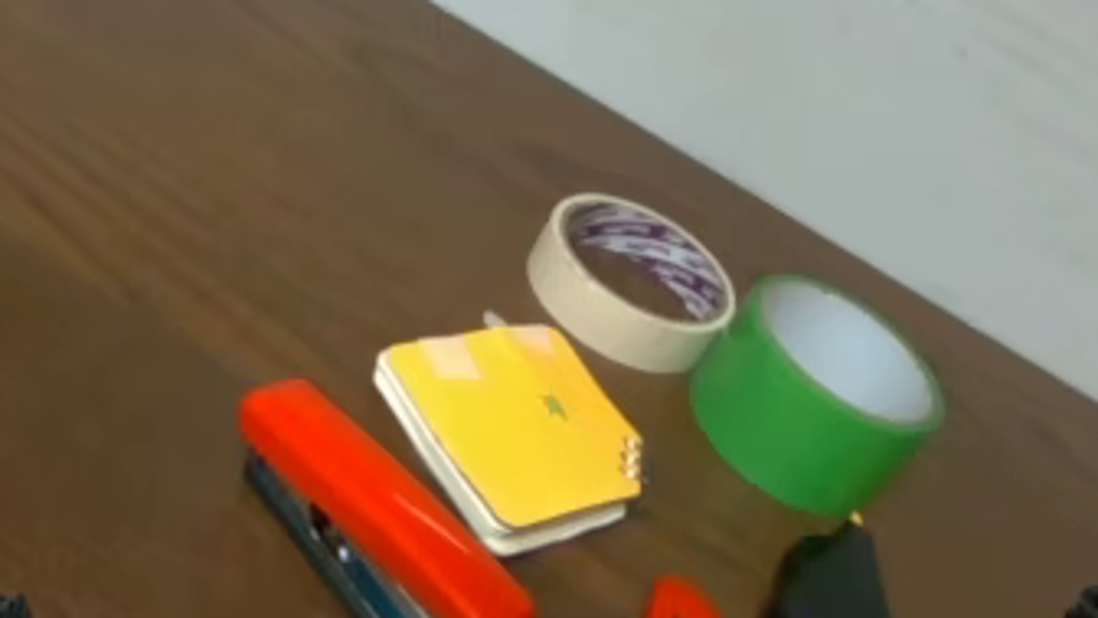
Which way the green roll located at [815, 387] moves to reach the tape roll located at [602, 227], left or right in the image: left.
In this shot, the vertical image direction of the tape roll located at [602, 227] with respect to the green roll located at [815, 387] is up.
